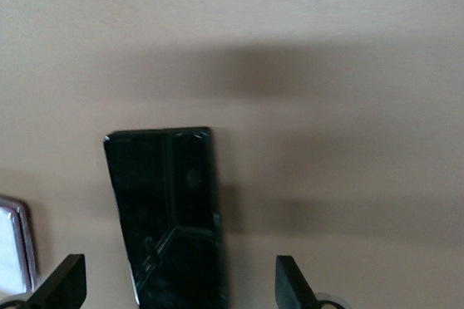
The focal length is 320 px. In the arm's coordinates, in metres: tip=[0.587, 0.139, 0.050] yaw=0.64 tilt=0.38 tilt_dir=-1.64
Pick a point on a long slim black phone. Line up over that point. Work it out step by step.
Long slim black phone: pixel (170, 224)
Going straight down, the gripper lands at: (203, 211)
Gap right in the image ≈ -0.022 m
Gap up in the image ≈ -0.013 m
Image right, in the arm's axes = (cos(yaw), sin(yaw)) = (cos(0.64), sin(0.64)) = (0.802, 0.597)
Image up, in the arm's axes = (-sin(yaw), cos(yaw)) = (-0.597, 0.802)
Move = gap right × image right + gap up × image up = -0.022 × (0.802, 0.597) + (-0.013) × (-0.597, 0.802) = (-0.010, -0.024) m
Target = tip + move = (0.587, 0.139) + (-0.010, -0.024) = (0.577, 0.115) m
Distance to move = √((-0.010)² + (-0.024)²) = 0.026 m
Already lined up (within 0.02 m)? 0.026 ≥ 0.02, so no
